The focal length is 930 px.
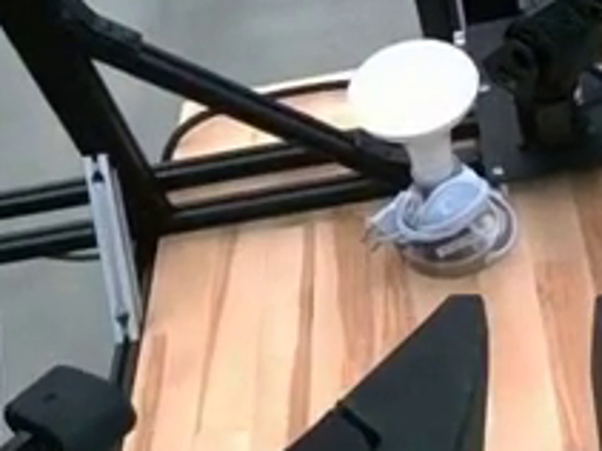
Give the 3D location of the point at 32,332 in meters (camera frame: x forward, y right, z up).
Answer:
(0.853, -0.226, -0.091)

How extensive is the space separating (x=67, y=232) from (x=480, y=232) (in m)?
0.376

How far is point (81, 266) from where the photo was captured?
88.6 cm

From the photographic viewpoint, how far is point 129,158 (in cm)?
79.8

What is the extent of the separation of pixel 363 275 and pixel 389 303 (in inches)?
1.50

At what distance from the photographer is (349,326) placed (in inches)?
29.02

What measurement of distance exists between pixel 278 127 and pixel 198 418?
0.234m

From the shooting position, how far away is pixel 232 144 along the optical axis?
901mm

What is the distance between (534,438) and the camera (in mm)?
629

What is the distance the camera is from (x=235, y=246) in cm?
83.0

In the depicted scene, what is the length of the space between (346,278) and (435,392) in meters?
0.691

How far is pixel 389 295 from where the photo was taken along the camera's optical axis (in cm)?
74.5

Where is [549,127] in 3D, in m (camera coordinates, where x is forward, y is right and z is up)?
(0.754, 0.210, 0.083)

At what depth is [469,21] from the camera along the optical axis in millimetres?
1194

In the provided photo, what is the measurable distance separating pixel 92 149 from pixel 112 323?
0.143m

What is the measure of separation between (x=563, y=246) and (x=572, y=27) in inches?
7.14

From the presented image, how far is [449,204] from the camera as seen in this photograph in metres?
0.685

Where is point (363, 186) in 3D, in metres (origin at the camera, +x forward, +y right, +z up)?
(0.809, 0.057, 0.034)
